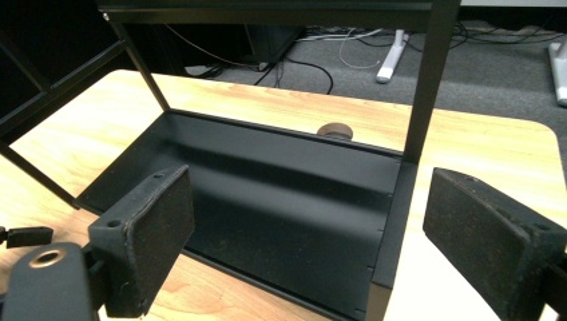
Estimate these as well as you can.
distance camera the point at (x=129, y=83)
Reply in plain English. The depth is 579 millimeters.
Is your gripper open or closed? Wide open
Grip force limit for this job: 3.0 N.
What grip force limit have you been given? My grip force limit is 3.0 N.
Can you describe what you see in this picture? A black rectangular tray with upright black frame posts sits on a light wooden table between two dark gripper fingers, with grey carpet and cables in the background.
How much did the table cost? I can't tell its price from a photo.
